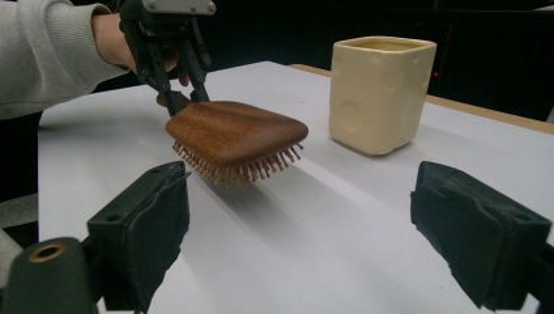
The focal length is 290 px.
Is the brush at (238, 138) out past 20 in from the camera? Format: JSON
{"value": false}
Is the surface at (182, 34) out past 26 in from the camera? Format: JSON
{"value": false}
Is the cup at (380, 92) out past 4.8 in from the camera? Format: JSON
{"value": true}
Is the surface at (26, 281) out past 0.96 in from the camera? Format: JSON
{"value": true}
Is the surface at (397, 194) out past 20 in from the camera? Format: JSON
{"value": false}
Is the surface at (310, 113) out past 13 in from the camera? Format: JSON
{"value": true}
